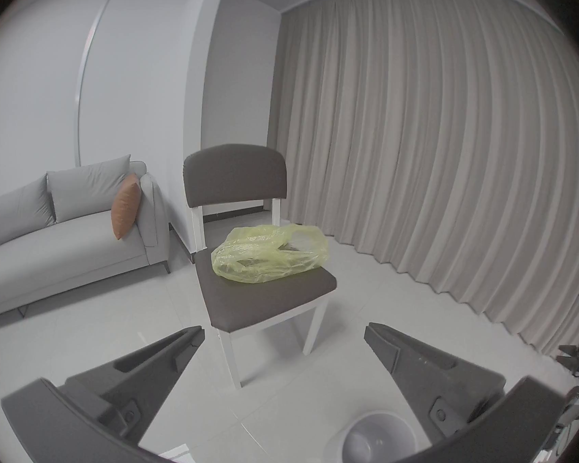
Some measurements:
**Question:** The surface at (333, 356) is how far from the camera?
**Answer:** It's 0.69 m away.

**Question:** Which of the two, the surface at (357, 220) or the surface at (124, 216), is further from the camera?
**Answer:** The surface at (357, 220) is the farther one.

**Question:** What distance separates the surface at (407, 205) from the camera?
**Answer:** Around 1.27 m.

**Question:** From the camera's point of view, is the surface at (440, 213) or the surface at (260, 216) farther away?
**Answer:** The surface at (260, 216) is farther.

